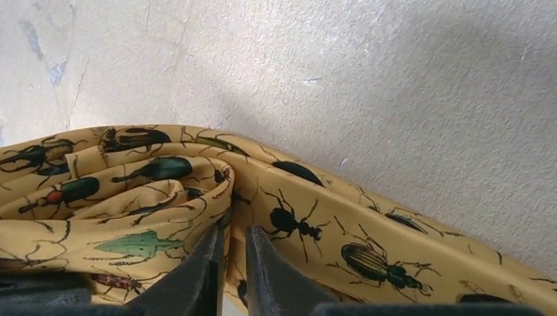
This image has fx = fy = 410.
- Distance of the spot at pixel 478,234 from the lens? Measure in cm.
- The camera is 11.5 cm from the spot at pixel 478,234.
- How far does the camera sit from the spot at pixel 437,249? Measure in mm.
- Maybe 109 mm.
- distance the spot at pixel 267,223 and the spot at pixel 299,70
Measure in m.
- Around 0.054 m, point to point.
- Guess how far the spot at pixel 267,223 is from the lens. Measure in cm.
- The spot at pixel 267,223 sits about 14.4 cm away.
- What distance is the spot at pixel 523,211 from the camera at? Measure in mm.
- It's roughly 108 mm from the lens.
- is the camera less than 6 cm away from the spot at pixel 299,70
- no
